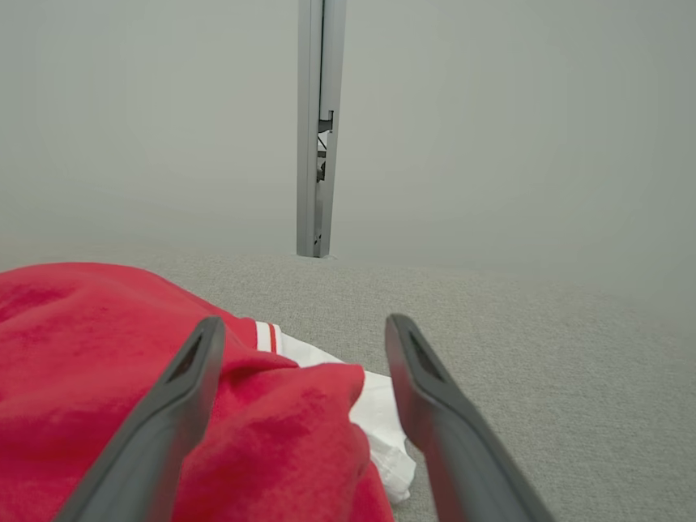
> So how far away from us is pixel (598,118) in this picture?
(A) 33.3 inches
(B) 22.1 inches
(C) 50.2 inches
(D) 14.6 inches
(B) 22.1 inches
> Say the depth of pixel (260,276).
(A) 10.4 inches
(B) 14.9 inches
(C) 7.2 inches
(B) 14.9 inches
> Can you tell me whether pixel (375,108) or pixel (626,339) is closer to the camera?
(A) pixel (626,339)
(B) pixel (375,108)
(A) pixel (626,339)
> Which object, pixel (356,58) or pixel (575,302), has more distance to the camera?
(A) pixel (356,58)
(B) pixel (575,302)
(A) pixel (356,58)
> How much distance separates the camera from pixel (6,156)?
(A) 6.8 inches
(B) 14.9 inches
(C) 22.1 inches
(D) 10.0 inches
(C) 22.1 inches
